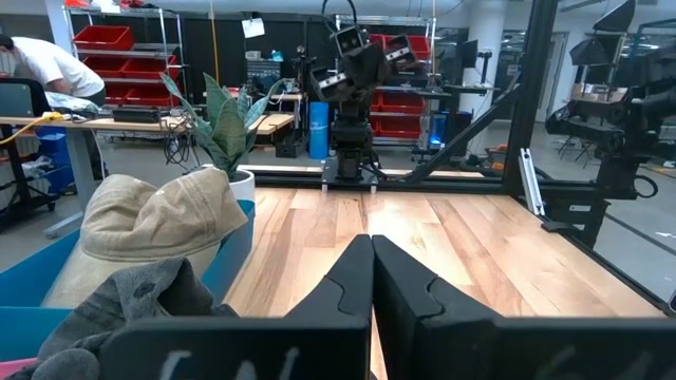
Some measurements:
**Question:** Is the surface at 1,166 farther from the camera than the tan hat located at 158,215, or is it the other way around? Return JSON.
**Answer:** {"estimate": "surface at 1,166"}

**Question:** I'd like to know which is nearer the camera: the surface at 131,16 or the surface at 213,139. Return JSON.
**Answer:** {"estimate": "surface at 213,139"}

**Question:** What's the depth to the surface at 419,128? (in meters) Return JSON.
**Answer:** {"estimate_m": 4.93}

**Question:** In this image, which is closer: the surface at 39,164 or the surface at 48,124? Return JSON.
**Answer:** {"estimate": "surface at 48,124"}

